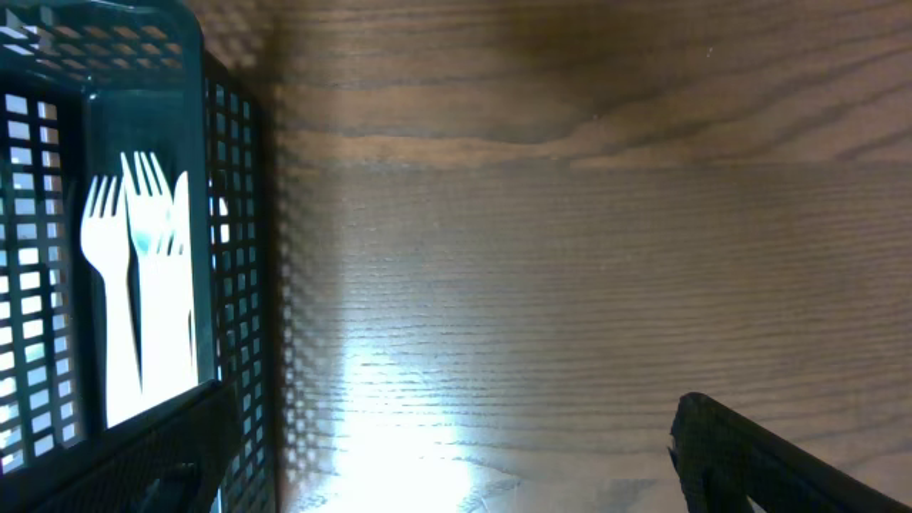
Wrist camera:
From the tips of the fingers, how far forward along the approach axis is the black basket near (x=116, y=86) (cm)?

19 centimetres ahead.

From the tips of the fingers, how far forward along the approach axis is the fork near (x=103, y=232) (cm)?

16 centimetres ahead.

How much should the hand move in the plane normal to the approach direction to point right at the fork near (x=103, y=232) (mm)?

Go 193 millimetres left and 23 millimetres down.

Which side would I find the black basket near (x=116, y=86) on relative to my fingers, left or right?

Left, judging by the image.

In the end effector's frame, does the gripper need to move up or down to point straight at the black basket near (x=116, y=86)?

Move the gripper up.

